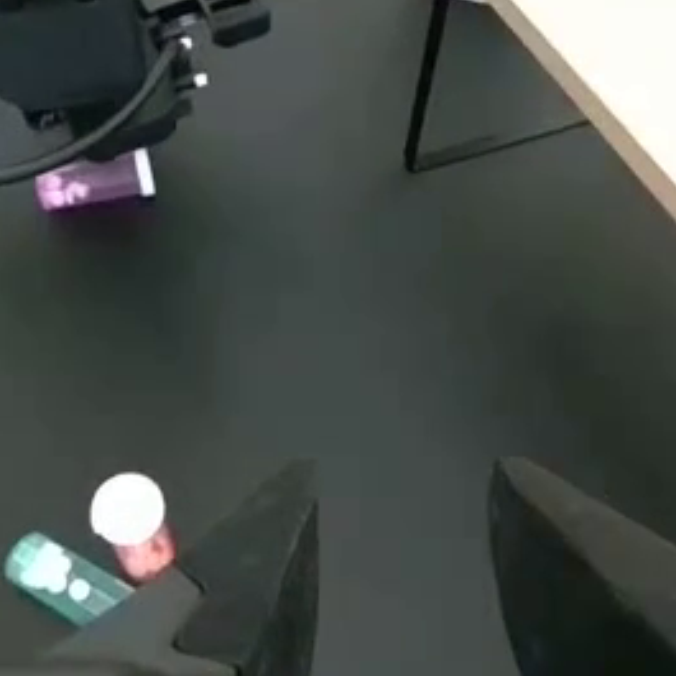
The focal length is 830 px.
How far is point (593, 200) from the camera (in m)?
0.491
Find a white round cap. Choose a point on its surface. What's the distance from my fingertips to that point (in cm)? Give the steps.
Where the fingertips would meet: pixel (402, 489), depth: about 10.9 cm
White round cap: pixel (128, 501), depth: about 31.3 cm
Ahead = object depth - fingertip depth = 31.3 - 10.9 = 20.4 cm
Right of the fingertips: about -8.4 cm
Down from the fingertips: about 3.9 cm
Total distance = sqrt(ahead^2 + right^2 + down^2) = sqrt(20.4^2 + (-8.4)^2 + 3.9^2) = 22.4 cm
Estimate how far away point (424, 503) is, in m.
0.381
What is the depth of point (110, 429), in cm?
39.5
